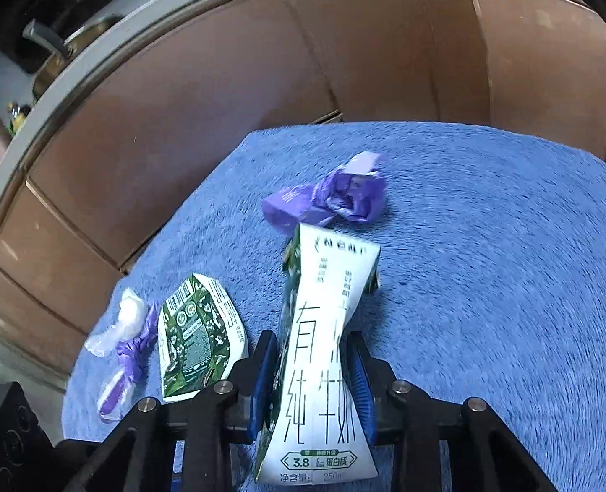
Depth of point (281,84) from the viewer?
16.0 in.
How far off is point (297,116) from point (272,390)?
18.8 in.
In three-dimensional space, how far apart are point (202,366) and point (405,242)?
6.1 in.
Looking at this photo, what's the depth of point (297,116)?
17.9 in.
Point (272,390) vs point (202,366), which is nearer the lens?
Point (272,390).
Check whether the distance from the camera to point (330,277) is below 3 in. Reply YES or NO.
NO.
